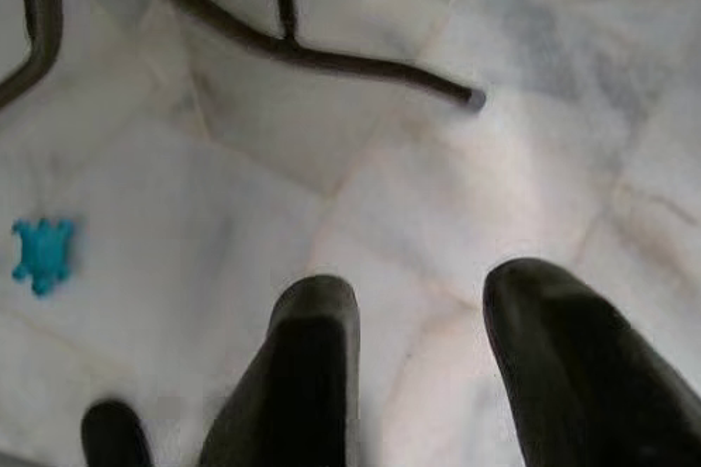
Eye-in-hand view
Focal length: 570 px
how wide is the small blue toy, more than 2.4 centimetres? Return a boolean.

True

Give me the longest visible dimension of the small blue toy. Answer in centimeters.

I'd say 9.0 centimetres.

